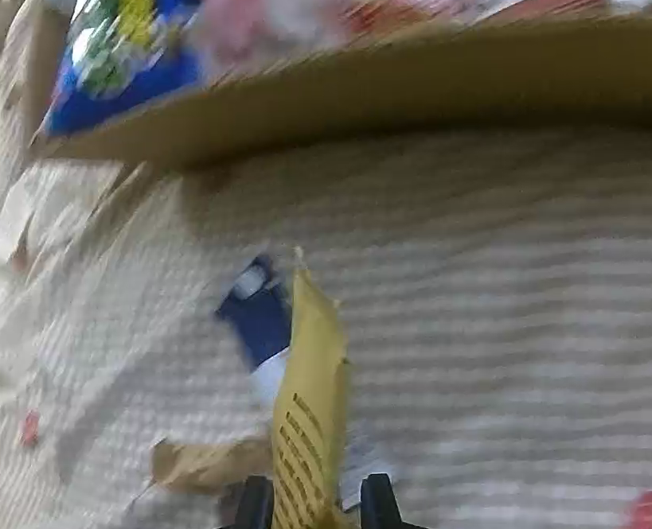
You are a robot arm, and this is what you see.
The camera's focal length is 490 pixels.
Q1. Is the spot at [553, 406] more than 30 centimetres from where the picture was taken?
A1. no

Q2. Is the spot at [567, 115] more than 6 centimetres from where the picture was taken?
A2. yes

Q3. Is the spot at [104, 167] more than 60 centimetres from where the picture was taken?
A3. no

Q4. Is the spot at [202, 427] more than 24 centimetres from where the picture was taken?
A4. no

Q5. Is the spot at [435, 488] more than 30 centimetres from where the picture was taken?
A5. no

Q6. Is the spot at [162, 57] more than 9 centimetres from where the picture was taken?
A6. yes

